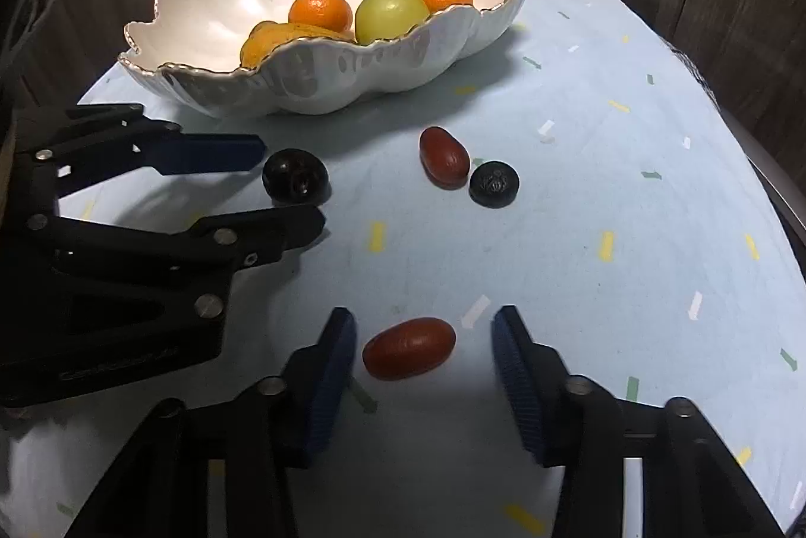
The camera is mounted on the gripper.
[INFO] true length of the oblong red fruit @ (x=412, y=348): 3.1 cm
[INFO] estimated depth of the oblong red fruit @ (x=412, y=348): 10.9 cm
